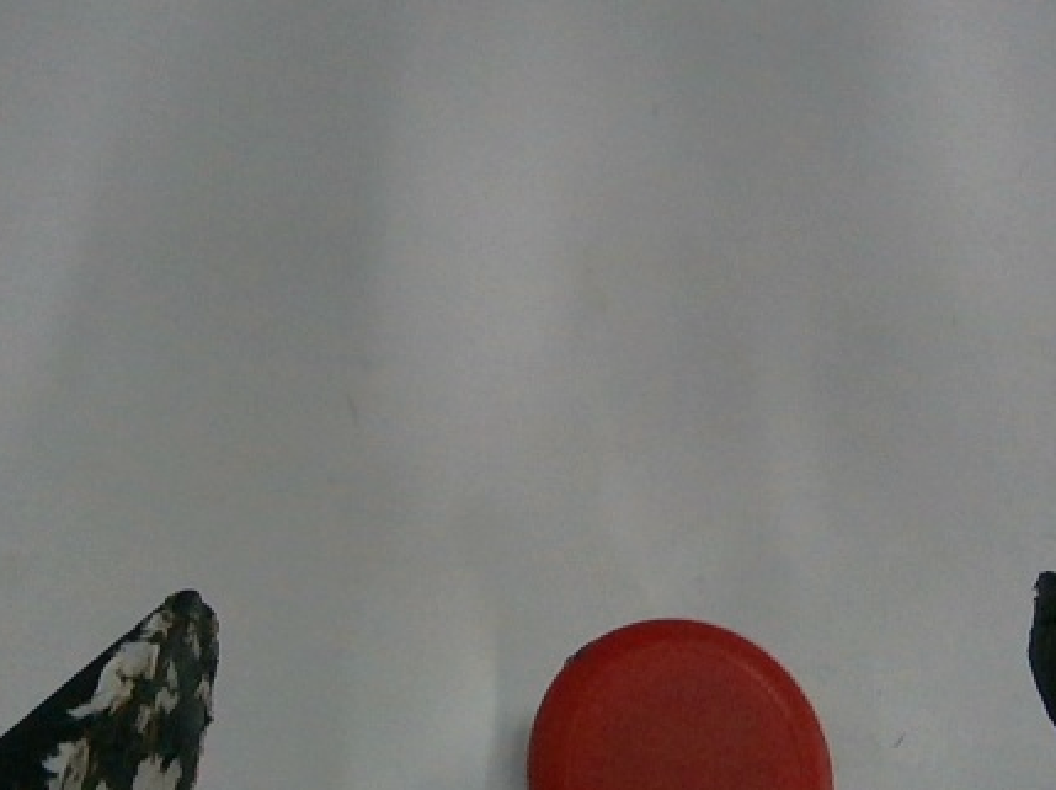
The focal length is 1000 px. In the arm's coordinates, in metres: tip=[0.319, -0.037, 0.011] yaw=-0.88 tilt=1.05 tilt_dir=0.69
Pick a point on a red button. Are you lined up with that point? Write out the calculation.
Red button: at (680, 778)
Going straight down, the gripper lands at: (616, 697)
Offset right in the image ≈ 0.008 m
Offset up in the image ≈ -0.011 m
Image right, in the arm's axes = (cos(yaw), sin(yaw)) = (cos(-0.88), sin(-0.88)) = (0.637, -0.771)
Image up, in the arm's axes = (-sin(yaw), cos(yaw)) = (0.771, 0.637)
Move = offset right × image right + offset up × image up = 0.008 × (0.637, -0.771) + (-0.011) × (0.771, 0.637) = (-0.003, -0.013) m
Goal = tip + move = (0.319, -0.037) + (-0.003, -0.013) = (0.316, -0.050) m
Distance to move = √((-0.003)² + (-0.013)²) = 0.013 m
Lined up (within 0.02 m)? 0.013 < 0.02, so yes
